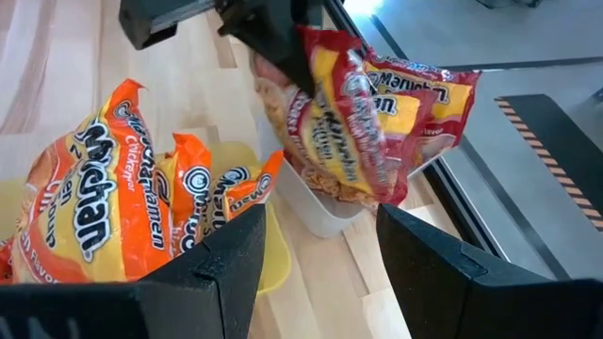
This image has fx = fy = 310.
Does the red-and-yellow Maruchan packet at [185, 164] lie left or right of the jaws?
Left, no doubt.
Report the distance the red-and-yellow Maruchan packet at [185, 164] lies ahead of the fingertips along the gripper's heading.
54 mm in the pointing direction.
